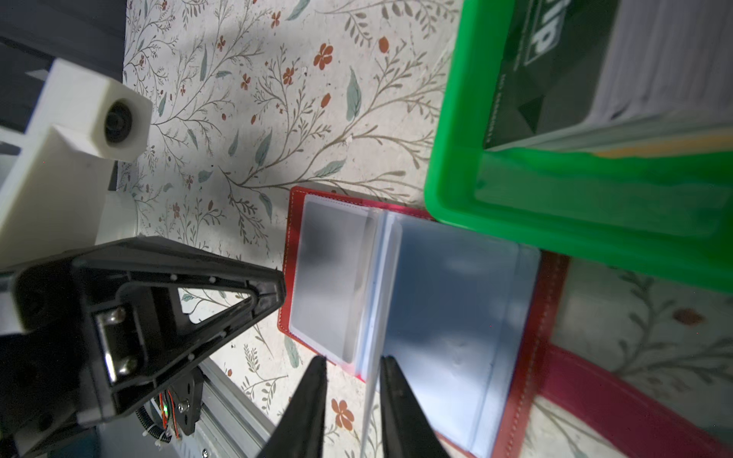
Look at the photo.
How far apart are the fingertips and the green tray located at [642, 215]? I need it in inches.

4.7 inches

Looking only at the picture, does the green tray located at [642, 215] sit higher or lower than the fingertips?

higher

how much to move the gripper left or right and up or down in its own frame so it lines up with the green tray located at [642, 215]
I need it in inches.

4.2 inches to the right / 1.9 inches up

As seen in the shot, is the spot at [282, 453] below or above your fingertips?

below

